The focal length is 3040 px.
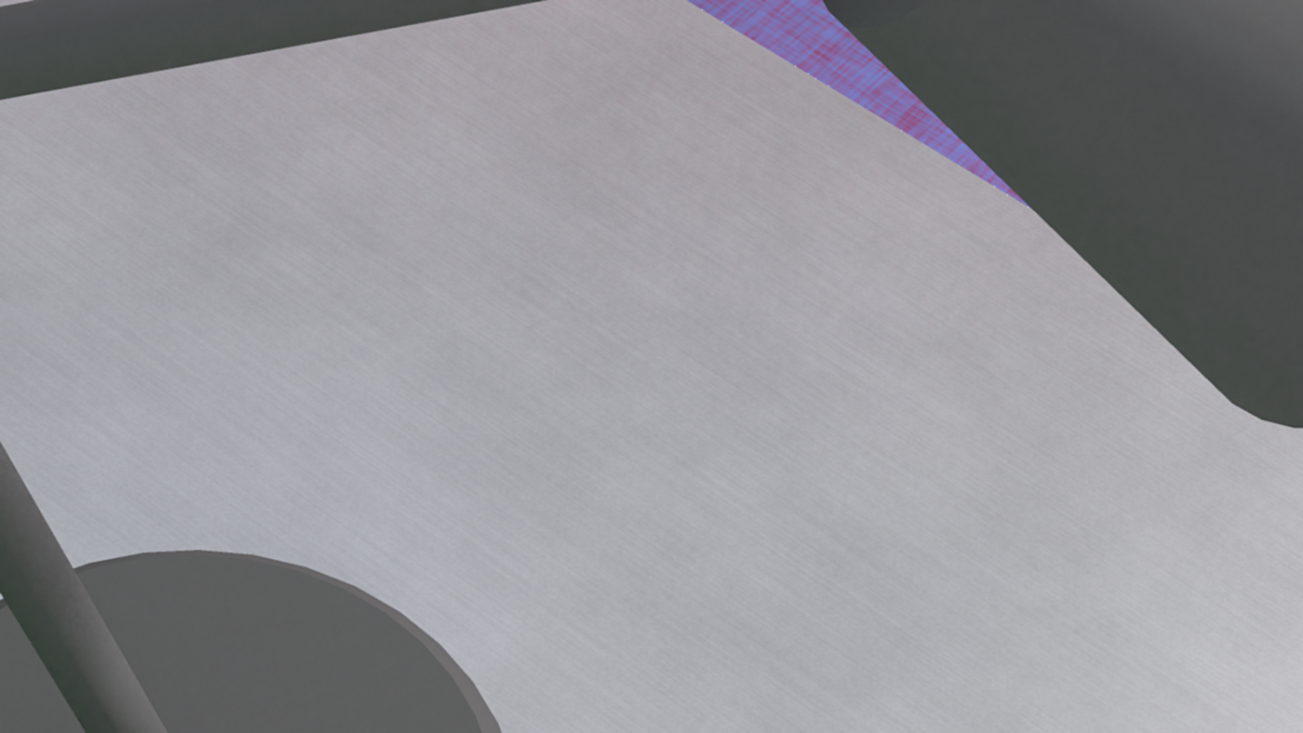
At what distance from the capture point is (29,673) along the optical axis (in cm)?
55.0

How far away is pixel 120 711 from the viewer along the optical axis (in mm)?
506

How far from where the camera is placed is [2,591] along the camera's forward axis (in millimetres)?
479

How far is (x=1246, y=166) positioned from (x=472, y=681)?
0.226m

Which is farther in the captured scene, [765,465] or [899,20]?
[765,465]

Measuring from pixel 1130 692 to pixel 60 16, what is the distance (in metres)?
0.292

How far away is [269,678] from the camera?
555mm

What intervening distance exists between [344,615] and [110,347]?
94 millimetres

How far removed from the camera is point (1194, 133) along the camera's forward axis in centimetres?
38.6

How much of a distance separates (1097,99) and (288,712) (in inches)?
9.02

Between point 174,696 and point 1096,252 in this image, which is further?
point 174,696

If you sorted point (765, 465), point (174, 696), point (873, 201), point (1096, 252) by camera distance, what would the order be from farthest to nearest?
point (873, 201) → point (765, 465) → point (174, 696) → point (1096, 252)

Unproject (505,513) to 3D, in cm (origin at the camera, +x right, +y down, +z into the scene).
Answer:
(-2.9, 2.9, 61.1)

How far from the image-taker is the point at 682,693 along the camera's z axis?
1.927 ft

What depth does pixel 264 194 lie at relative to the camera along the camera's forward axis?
0.659 meters

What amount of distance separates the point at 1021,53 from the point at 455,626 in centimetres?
24.4

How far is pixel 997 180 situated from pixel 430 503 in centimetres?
130.0

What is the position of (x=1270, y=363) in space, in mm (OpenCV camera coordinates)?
(84, 0, 414)

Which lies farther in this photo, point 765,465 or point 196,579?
point 765,465

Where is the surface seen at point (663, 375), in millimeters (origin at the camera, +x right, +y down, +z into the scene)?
(2, 2, 640)

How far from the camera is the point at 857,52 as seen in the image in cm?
193.6

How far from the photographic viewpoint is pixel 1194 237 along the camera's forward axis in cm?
39.7

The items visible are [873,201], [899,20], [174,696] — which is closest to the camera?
[899,20]
